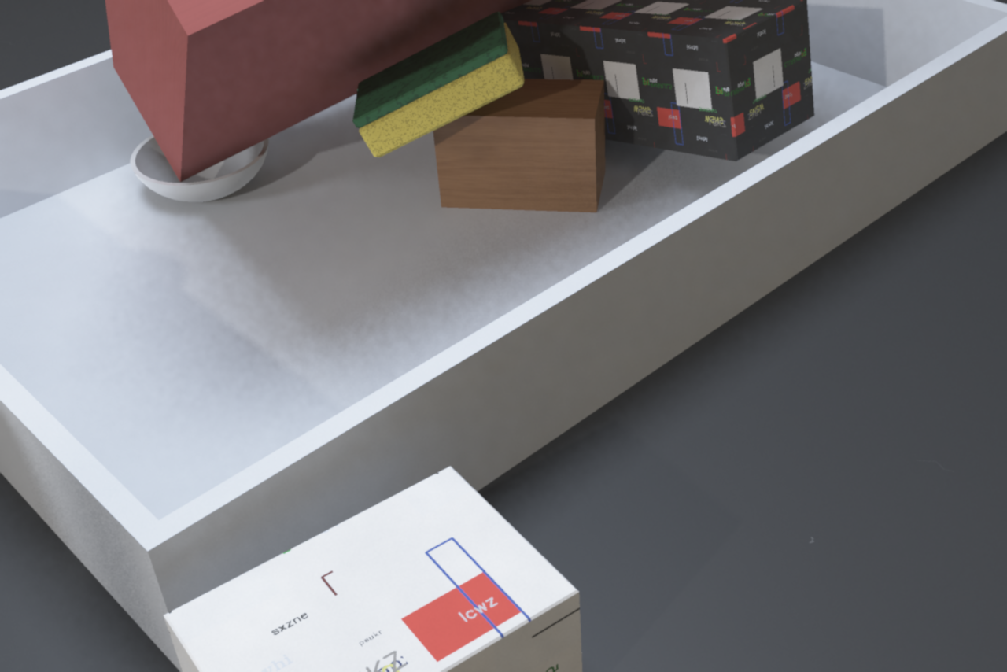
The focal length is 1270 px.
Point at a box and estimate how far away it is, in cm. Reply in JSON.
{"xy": [678, 67], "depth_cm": 70.3}
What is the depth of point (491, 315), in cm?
66.8
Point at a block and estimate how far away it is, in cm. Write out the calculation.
Pixel: (527, 150)
Edge pixels: (434, 143), (604, 146)
Apparent size = √((604 − 434)² + (146 − 143)²) = 170 px
Real size ≈ 9.8 cm
Distance from the camera = focal length × real size ÷ apparent size = 1270 × 9.8 ÷ 170 = 73.2 cm
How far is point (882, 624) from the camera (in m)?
0.49
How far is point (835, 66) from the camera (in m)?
0.87
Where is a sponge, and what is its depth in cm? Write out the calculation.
Pixel: (437, 85)
Edge pixels: (356, 127), (516, 45)
Apparent size = √((516 − 356)² + (127 − 45)²) = 180 px
Real size ≈ 9.8 cm
Distance from the camera = focal length × real size ÷ apparent size = 1270 × 9.8 ÷ 180 = 69.1 cm
